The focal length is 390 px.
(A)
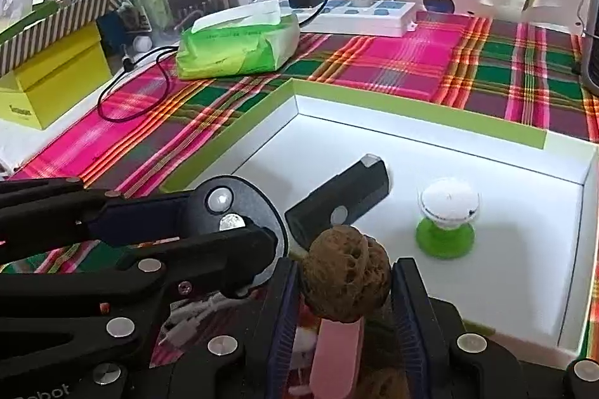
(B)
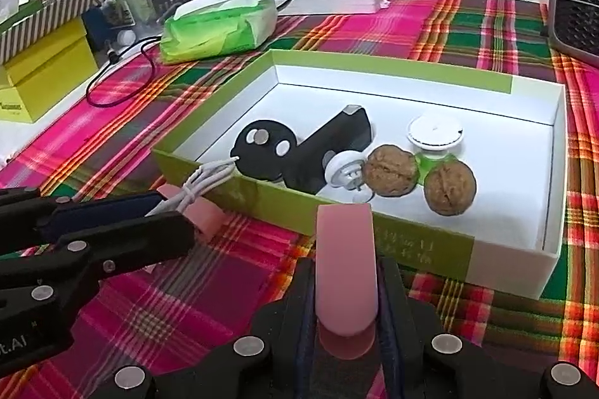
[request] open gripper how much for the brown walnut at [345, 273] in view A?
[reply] My estimate is 0.028m.
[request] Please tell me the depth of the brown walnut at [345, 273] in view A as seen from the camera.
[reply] That's 0.110m.
